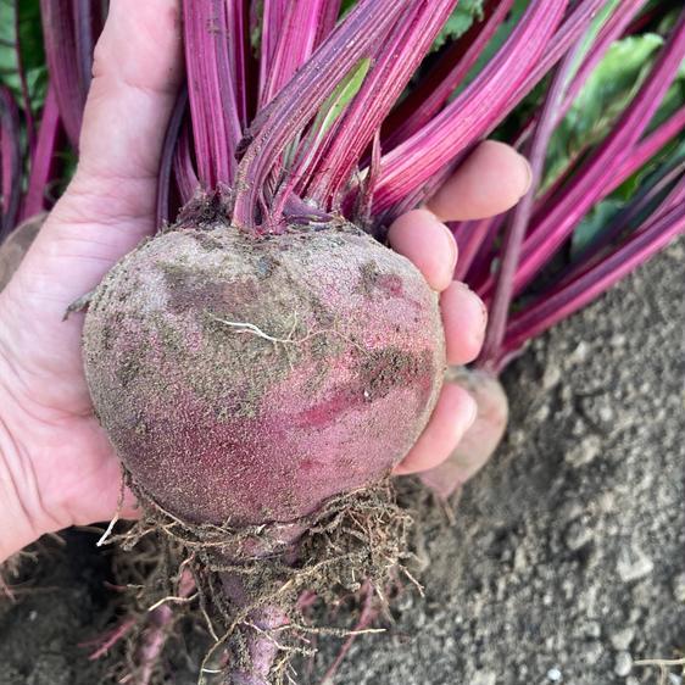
How much distance separates the camera from pixel <525, 74>? No need to be exact.
Answer:
about 33cm
Please report the distance between the lens and the beet at pixel <262, 367>. No need to be exact.
Answer:
about 28cm
Looking at this photo, what's the depth of the pink beet stalk at pixel <524, 215>? No need to be exact.
Answer:
about 38cm
